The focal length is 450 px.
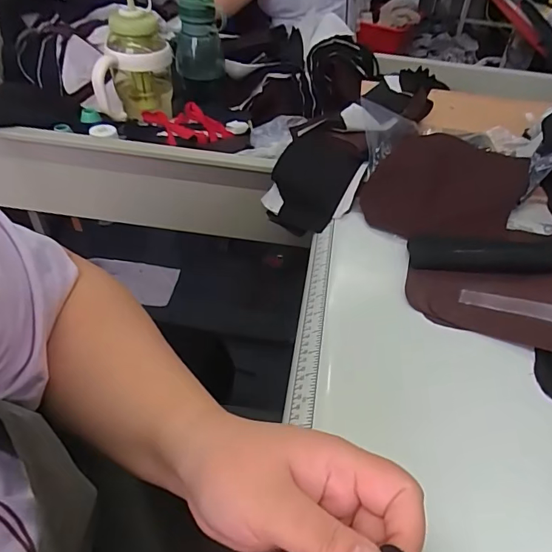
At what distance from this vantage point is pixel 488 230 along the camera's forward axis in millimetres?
549

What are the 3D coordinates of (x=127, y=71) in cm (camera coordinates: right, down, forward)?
(-24.8, -34.5, 78.9)

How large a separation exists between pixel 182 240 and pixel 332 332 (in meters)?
1.34

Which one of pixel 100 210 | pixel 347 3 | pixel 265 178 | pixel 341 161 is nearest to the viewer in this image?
pixel 341 161

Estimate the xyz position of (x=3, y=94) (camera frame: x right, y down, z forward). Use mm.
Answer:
(-412, -274, 723)

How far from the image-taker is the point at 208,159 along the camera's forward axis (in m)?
0.65

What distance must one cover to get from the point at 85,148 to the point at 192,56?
0.36 metres

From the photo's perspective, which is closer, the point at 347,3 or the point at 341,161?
the point at 341,161

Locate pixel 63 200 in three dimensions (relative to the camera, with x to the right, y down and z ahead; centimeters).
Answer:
(-34.1, -12.1, 75.6)

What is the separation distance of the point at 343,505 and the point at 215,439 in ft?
0.23

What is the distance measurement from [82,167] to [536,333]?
65.3cm

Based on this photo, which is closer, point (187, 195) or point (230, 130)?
point (187, 195)

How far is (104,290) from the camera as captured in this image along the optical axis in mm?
338

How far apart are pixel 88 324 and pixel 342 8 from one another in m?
1.38

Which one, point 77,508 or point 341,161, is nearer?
point 77,508

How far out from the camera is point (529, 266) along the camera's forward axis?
18.64 inches

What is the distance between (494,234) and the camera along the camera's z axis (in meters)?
0.55

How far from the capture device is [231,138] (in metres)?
0.80

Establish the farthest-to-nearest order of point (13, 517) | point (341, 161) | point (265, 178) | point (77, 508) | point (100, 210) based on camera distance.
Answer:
point (100, 210) > point (265, 178) > point (341, 161) > point (77, 508) > point (13, 517)

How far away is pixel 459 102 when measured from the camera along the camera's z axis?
86.9 centimetres

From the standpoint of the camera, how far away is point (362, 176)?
592mm

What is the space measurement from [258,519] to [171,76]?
858mm

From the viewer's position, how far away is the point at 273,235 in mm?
732
